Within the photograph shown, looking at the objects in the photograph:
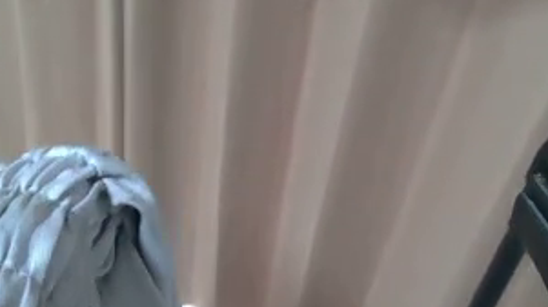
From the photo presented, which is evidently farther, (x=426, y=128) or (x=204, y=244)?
(x=204, y=244)

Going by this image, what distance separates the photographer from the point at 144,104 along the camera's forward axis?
0.933m

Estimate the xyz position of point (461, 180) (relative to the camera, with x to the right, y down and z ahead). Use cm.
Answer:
(25.0, 3.8, 79.4)

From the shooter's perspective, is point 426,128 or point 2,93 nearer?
point 426,128

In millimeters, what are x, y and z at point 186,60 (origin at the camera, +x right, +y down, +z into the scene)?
(-126, -132, 879)

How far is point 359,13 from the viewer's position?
749mm

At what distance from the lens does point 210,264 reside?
1074 millimetres

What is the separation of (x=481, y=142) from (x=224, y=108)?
366mm

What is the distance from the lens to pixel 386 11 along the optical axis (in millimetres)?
727

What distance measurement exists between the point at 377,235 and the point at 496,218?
17.2cm

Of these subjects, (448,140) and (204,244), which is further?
(204,244)

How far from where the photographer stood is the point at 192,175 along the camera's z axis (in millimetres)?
994

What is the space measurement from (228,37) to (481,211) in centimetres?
42.0

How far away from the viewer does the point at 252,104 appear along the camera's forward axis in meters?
0.857

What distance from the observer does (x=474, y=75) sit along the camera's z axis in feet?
2.332

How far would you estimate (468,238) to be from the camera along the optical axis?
83.3 cm

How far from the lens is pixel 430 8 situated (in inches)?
27.34

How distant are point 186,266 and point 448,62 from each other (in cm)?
64.3

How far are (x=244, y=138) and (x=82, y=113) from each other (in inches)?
11.79

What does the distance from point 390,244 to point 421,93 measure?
25.2cm

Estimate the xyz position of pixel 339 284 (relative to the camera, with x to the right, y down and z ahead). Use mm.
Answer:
(110, 220, 975)
